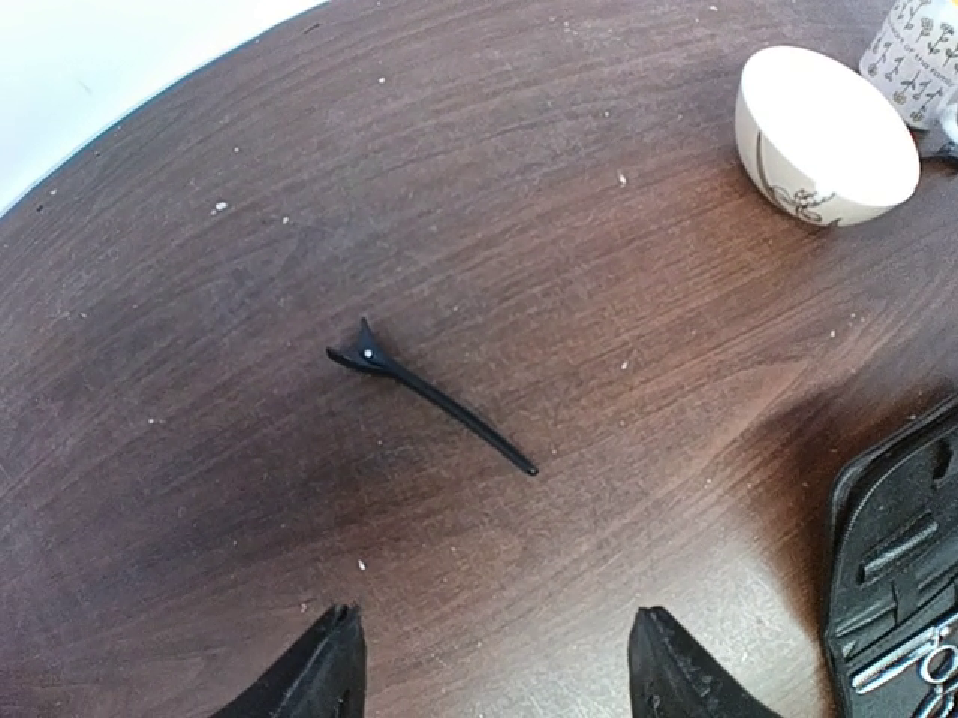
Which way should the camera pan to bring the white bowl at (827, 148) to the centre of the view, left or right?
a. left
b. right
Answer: b. right
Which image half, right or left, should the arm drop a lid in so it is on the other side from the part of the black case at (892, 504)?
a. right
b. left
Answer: b. left
